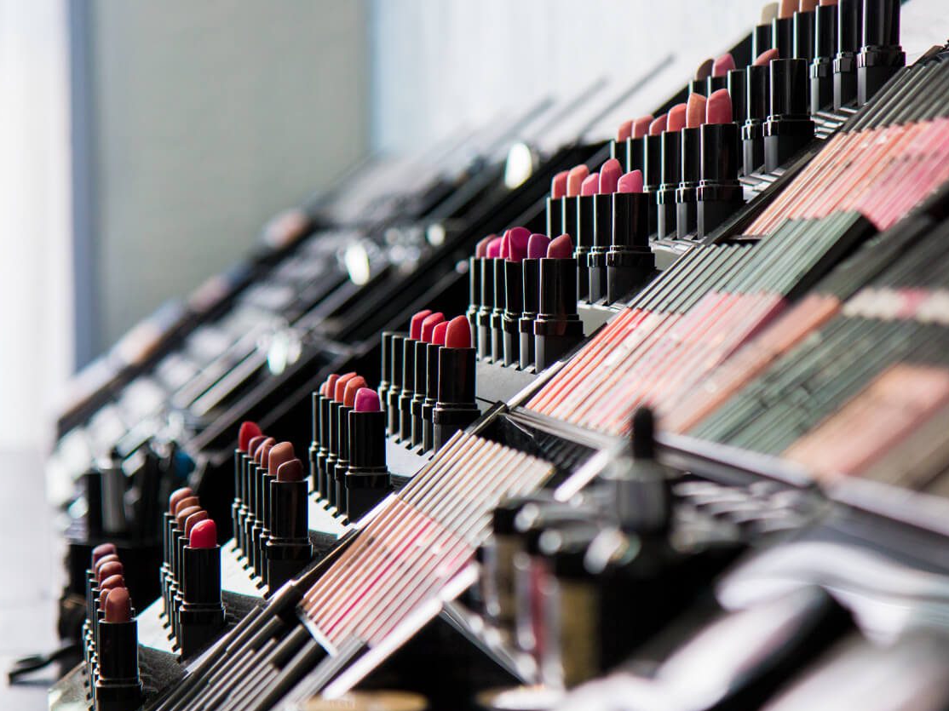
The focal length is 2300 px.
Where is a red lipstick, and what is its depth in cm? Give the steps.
Location: (199, 590)
Edge pixels: (193, 655), (204, 519)
Size in pixels = √((204 − 193)² + (655 − 519)²) = 136 px
Physical size ≈ 7.2 cm
Depth = focal length × physical size ÷ size in pixels = 2300 × 7.2 ÷ 136 = 121.8 cm
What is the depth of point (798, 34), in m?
1.225
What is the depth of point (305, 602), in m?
1.123
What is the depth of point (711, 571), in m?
0.818
